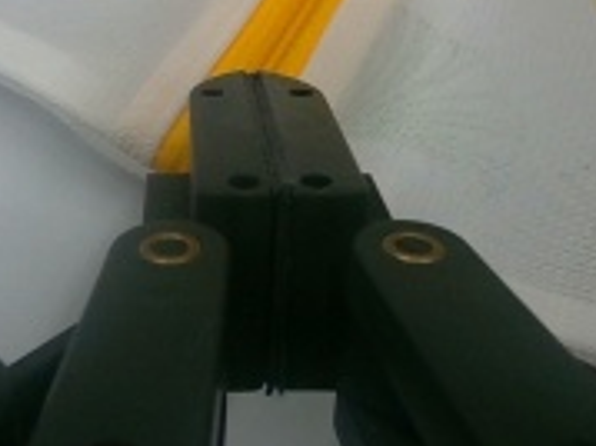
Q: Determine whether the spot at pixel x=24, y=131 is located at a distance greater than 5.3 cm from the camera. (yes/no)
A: yes
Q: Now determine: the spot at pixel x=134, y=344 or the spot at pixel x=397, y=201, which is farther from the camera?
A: the spot at pixel x=397, y=201
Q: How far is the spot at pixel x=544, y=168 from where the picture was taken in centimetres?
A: approx. 13.3 cm
